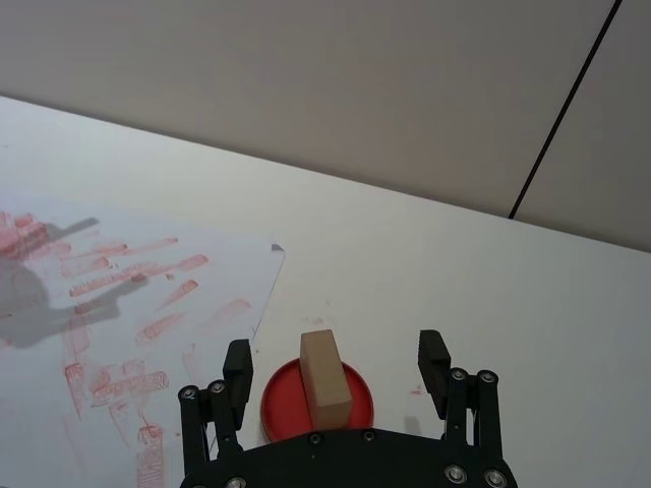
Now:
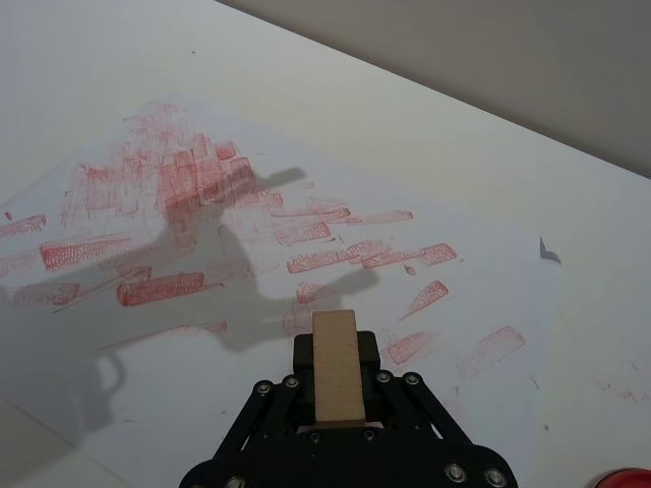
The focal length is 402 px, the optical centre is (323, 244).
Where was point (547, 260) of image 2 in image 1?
[275, 251]
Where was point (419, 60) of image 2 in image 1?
[197, 129]
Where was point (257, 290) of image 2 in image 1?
[42, 313]
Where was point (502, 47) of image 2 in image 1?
[244, 113]
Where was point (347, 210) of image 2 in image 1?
[125, 246]
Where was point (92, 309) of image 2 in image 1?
out of view
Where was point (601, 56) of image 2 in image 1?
[301, 111]
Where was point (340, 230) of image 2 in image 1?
[117, 260]
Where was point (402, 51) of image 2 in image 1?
[183, 125]
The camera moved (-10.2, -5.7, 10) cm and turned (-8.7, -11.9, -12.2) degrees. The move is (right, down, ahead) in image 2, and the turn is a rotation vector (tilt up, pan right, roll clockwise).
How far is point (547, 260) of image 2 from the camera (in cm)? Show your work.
In image 1: (275, 251)
Lens distortion: small
Corrected for the turn = (275, 251) rotated by (8.7, 11.9, 12.2) degrees = (364, 188)
Disparity in x = 364 - 547 = -183 px
Pixels from centre = 364 - 323 = 41 px
Depth = (focal length × move right - pixels from centre × move ahead) / disparity = (402 × (-10.2) - 41 × 10) / (-183) = (-4100.4 - 410) / (-183) = -4510.4 / (-183) = 24.6 cm
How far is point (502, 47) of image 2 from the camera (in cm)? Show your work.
In image 1: (244, 113)
Lens distortion: small
Corrected for the turn = (244, 113) rotated by (8.7, 11.9, 12.2) degrees = (363, 38)
Disparity in x = 363 - 502 = -139 px
Pixels from centre = 363 - 323 = 40 px
Depth = (focal length × move right - pixels from centre × move ahead) / disparity = (402 × (-10.2) - 40 × 10) / (-139) = (-4100.4 - 400) / (-139) = -4500.4 / (-139) = 32.4 cm
